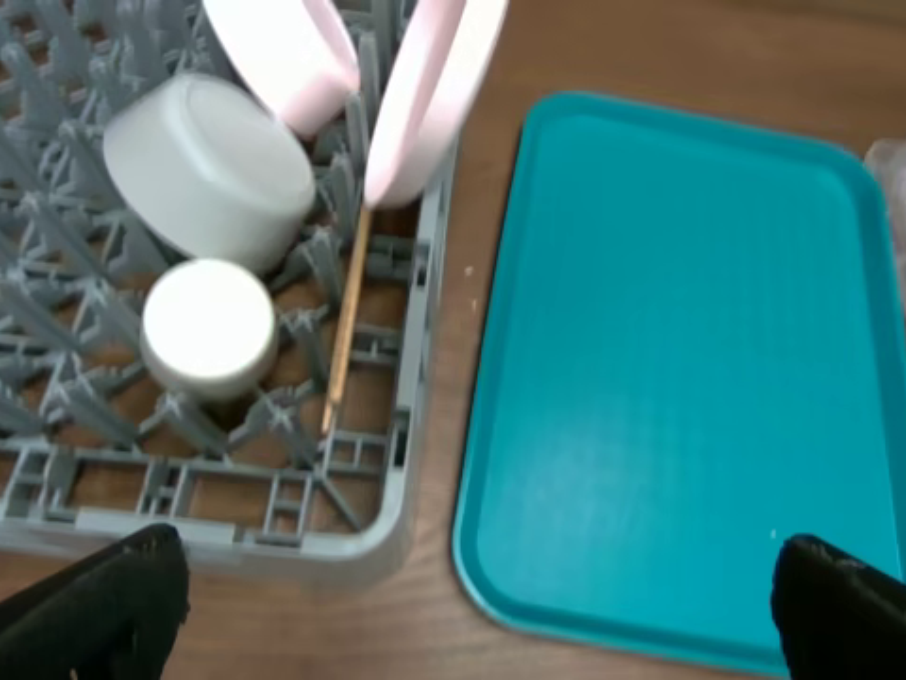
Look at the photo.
**What depth does the camera see the cup at (210, 170) at?**
roughly 0.307m

**How far must you still advance to be level with the wooden chopstick at (350, 310)?**
roughly 0.274m

**Looking at the image, how far left or right of the fingertips is the wooden chopstick at (350, 310)?**
left by 0.081m

**Would the gripper have to move left or right to meet the cup at (210, 170)?**
left

